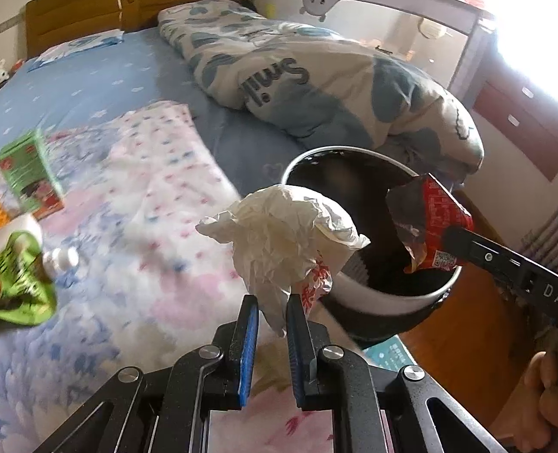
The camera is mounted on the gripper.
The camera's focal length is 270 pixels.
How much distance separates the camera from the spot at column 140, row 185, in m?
0.238 meters
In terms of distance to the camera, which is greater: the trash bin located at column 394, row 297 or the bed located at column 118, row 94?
the bed
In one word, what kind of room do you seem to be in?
Bedroom
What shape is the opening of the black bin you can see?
Round
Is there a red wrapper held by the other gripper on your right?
Yes, the gripper on the right is holding a red wrapper.
